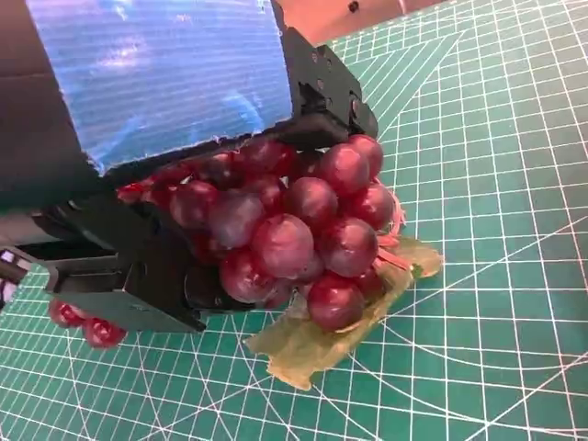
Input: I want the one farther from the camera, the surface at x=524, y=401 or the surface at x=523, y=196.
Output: surface at x=523, y=196
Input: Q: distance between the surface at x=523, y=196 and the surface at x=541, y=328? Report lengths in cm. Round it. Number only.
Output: 5
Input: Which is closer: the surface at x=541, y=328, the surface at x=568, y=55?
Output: surface at x=541, y=328
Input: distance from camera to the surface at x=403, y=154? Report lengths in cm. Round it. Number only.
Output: 16
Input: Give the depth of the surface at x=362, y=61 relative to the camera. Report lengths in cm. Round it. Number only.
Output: 22
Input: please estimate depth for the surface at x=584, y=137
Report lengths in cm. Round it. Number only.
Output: 13
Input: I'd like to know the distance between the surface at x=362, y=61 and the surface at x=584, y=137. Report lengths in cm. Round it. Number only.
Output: 13
